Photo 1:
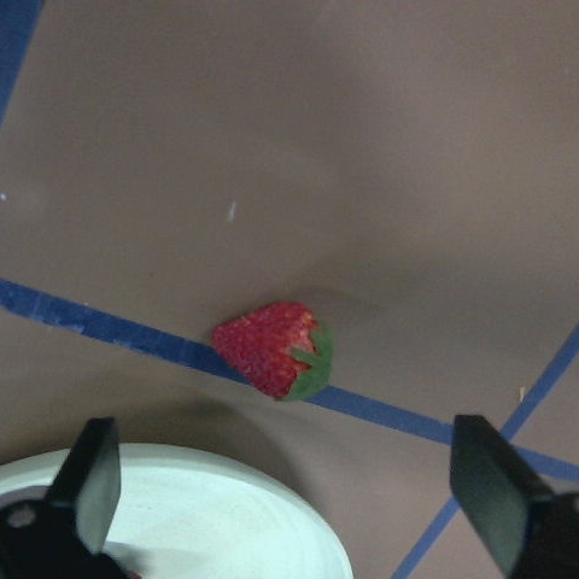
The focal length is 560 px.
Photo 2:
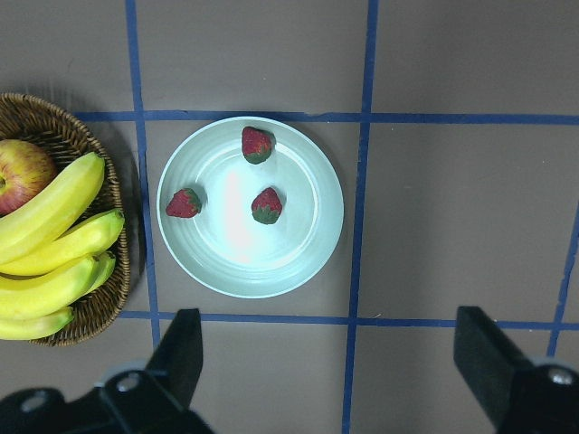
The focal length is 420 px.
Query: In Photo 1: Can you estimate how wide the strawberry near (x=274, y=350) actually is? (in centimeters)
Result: 3.3 cm
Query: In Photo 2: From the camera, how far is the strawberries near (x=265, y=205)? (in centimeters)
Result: 43.1 cm
